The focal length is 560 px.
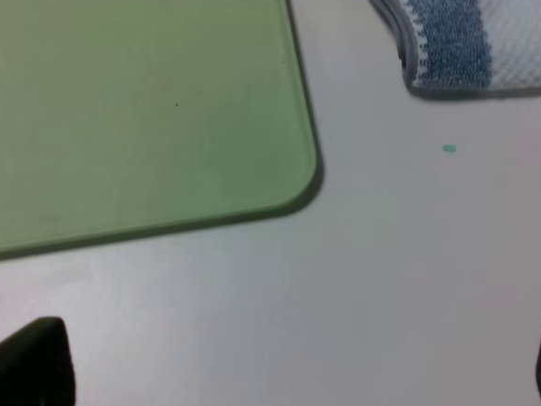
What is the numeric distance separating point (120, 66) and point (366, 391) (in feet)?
0.88

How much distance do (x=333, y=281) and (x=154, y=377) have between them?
4.74 inches

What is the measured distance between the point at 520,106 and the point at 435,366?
0.18 m

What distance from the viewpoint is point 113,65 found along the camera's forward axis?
0.40m

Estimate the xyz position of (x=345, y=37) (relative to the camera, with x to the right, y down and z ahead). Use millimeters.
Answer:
(53, -116, 400)

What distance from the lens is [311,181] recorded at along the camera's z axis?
1.200ft

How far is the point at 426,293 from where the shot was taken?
1.122 feet

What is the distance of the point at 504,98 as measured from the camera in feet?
1.25

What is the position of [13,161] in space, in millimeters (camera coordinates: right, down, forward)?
(-169, -27, 379)

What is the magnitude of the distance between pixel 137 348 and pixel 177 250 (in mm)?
63

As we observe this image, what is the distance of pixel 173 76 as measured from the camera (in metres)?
0.39

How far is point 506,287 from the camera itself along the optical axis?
1.119ft

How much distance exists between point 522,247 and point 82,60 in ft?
1.04

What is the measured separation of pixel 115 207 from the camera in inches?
14.39

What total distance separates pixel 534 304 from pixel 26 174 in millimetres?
328

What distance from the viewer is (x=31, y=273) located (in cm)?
35.6

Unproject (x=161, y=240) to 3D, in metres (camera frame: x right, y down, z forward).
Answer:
(-0.069, 0.024, 0.359)

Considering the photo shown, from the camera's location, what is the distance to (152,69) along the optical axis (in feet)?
1.30
